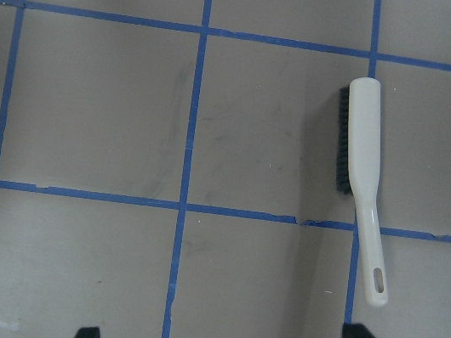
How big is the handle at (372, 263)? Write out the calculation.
Actual size ≈ 12.2 cm
Endpoints: (364, 202), (378, 306)
Size in pixels = √((378 − 364)² + (306 − 202)²) = 105 px
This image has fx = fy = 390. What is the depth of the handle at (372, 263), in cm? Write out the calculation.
Distance from the camera = focal length × actual size / size in pixels = 390 × 12.2 / 105 = 45.3 cm
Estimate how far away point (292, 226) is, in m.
0.528
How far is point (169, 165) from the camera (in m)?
0.521
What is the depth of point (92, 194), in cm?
51.2
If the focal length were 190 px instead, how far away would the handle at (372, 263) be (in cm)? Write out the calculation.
Distance from the camera = focal length × actual size / size in pixels = 190 × 12.2 / 105 = 22.1 cm
